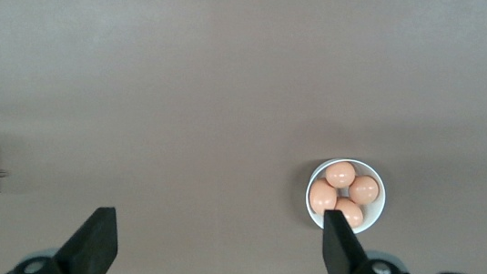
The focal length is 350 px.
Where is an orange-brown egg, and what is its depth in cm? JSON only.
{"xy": [354, 215], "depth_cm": 50.8}
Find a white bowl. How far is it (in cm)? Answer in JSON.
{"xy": [372, 210], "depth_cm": 52.4}
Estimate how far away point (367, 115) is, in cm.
55.2
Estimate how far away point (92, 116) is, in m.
0.564
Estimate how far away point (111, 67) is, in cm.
55.6
